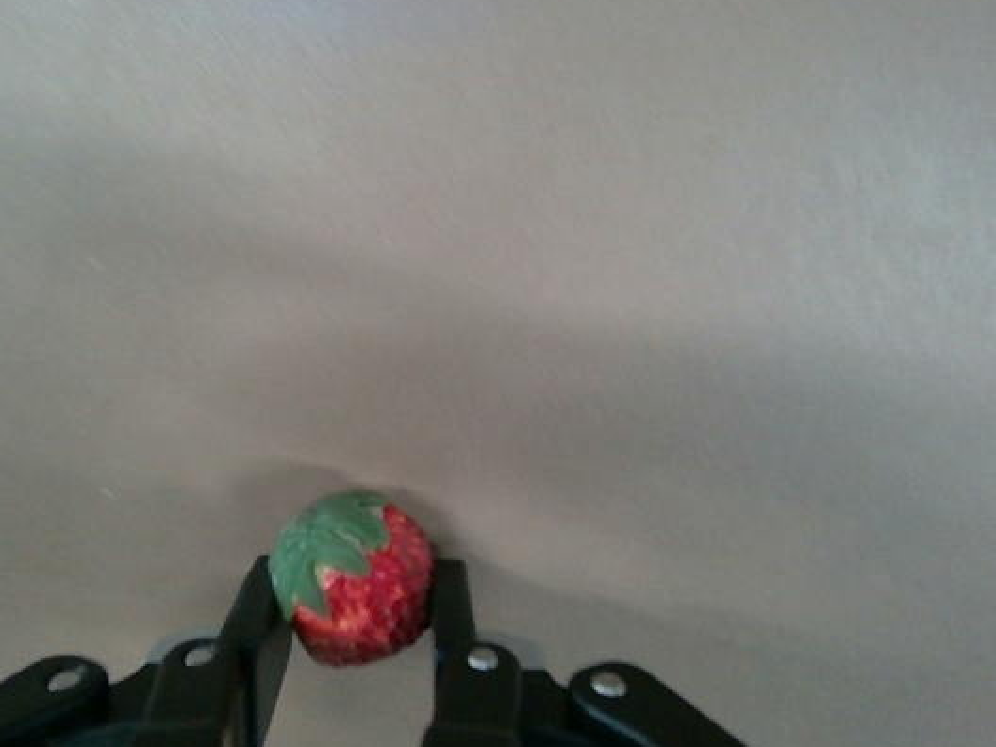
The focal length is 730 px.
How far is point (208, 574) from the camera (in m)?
0.164
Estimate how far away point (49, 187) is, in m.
0.151
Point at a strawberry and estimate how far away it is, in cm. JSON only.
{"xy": [351, 561], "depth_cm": 13.6}
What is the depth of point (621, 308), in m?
0.150
